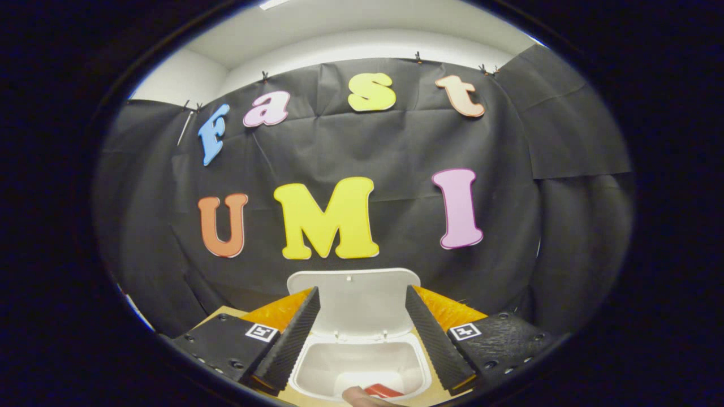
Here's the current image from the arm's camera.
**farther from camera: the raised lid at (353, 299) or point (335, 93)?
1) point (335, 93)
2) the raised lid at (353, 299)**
1

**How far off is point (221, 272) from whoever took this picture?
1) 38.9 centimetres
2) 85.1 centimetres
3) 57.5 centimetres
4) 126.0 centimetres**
3

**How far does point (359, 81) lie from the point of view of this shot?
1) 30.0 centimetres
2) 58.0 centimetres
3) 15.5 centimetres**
2

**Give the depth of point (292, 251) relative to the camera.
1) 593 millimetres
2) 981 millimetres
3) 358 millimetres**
1

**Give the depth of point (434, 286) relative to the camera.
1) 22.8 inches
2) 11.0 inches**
1

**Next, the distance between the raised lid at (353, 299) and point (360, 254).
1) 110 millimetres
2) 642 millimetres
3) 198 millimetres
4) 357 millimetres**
4

